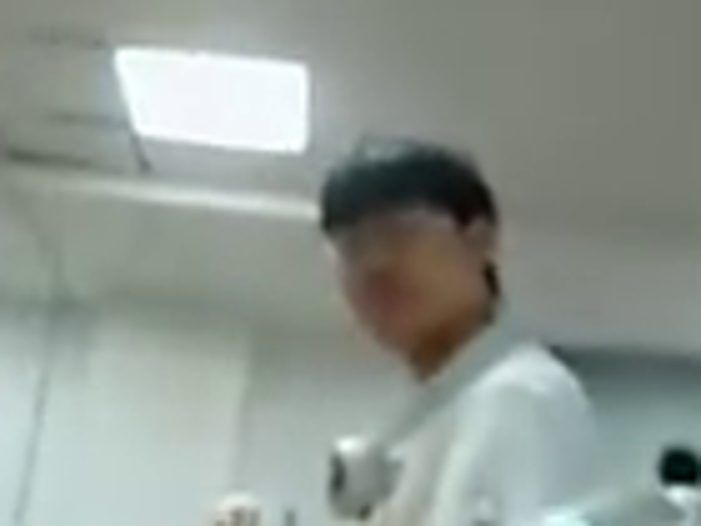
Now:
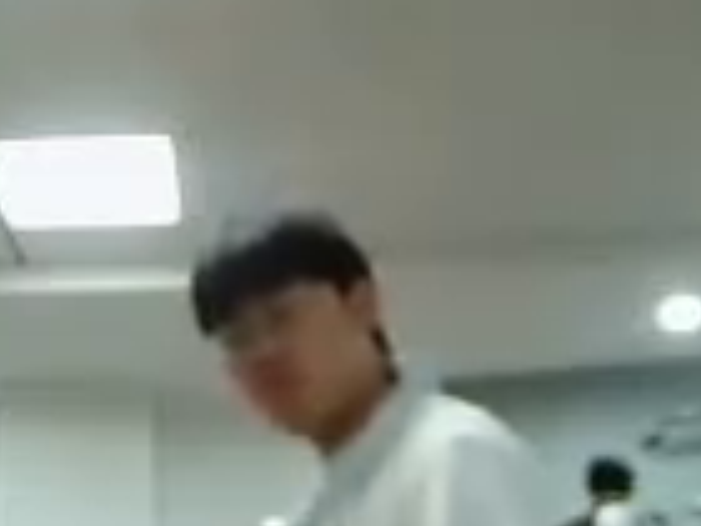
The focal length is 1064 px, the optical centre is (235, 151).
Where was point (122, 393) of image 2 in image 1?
[223, 312]
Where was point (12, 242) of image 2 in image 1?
[138, 150]
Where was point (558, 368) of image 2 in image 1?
[652, 349]
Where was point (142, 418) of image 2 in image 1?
[239, 338]
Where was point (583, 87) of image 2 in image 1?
out of view
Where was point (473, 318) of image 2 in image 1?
[578, 288]
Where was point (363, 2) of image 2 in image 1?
out of view
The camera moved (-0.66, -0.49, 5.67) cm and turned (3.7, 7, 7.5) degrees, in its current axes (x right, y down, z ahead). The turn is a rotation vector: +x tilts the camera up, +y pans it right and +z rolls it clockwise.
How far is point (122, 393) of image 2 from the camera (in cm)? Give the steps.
Match in image 1: (223, 312)
Lens distortion: small
Without the rotation = (223, 312) rotated by (-3.7, -7, -7.5) degrees = (118, 393)
Disparity in x = 118 - 122 = -4 px, too small to triangulate
Depth by eye ≈ 518.7 cm
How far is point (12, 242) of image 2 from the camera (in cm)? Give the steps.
Match in image 1: (138, 150)
Lens distortion: small
Without the rotation = (138, 150) rotated by (-3.7, -7, -7.5) degrees = (10, 241)
Disparity in x = 10 - 12 = -2 px, too small to triangulate
Depth by eye ≈ 388.5 cm
